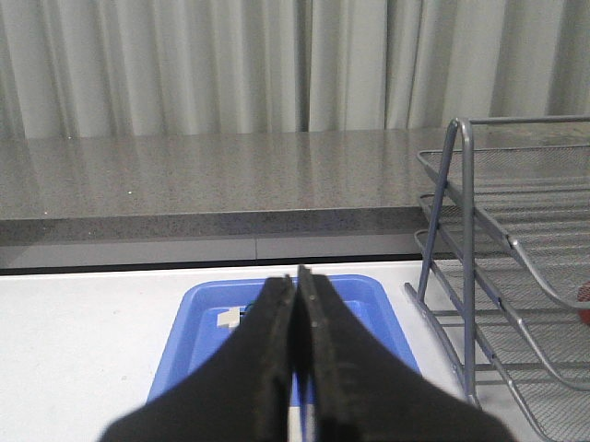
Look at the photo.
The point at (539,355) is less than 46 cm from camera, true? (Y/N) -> Y
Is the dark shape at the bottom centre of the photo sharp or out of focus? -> Out of focus
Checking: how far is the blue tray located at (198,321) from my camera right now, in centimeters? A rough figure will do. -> Estimated at 58 cm.
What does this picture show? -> A white tabletop with a blue rectangular item on it, a grey metal wire rack to the right, a counter and pale curtains behind, and a blurry dark gripper in the foreground.
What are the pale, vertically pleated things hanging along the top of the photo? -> Curtains
